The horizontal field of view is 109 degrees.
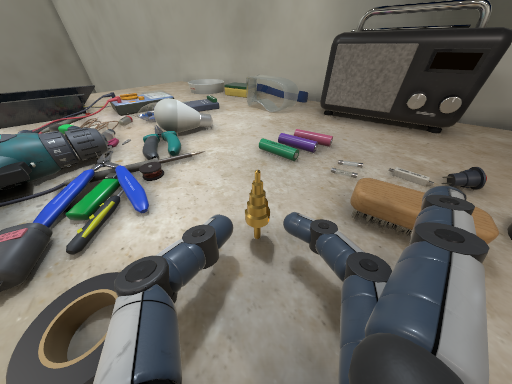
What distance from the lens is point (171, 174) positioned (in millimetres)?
244

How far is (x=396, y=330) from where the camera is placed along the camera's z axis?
3.7 centimetres

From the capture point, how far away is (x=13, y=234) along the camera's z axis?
0.14 m

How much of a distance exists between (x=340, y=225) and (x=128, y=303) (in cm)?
16.7

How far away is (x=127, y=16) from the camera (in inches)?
36.41

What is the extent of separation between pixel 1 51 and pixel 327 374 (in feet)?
7.81

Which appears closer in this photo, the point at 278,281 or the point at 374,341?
the point at 374,341

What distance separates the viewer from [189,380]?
94mm

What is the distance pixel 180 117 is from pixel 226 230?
0.29 metres

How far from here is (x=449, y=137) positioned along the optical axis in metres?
0.34

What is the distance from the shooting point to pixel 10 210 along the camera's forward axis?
0.627 ft

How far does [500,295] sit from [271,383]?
6.52 inches

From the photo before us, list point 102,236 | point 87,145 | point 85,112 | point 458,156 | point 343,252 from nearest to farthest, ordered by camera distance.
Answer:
1. point 343,252
2. point 102,236
3. point 87,145
4. point 458,156
5. point 85,112

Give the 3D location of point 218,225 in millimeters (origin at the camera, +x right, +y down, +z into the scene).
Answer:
(-25, 22, 120)

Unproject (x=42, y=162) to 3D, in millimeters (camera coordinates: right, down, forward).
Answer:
(-260, -36, 223)

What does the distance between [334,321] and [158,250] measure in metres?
0.14

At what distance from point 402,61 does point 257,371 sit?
47.1 centimetres

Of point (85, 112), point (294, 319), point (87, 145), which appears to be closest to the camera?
point (294, 319)

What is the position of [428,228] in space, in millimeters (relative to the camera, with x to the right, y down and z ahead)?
(61, 13, 65)

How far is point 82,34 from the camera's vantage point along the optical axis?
4.301ft

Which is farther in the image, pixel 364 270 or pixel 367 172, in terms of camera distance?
pixel 367 172

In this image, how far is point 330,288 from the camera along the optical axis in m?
0.13

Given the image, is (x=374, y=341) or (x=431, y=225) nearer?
(x=374, y=341)
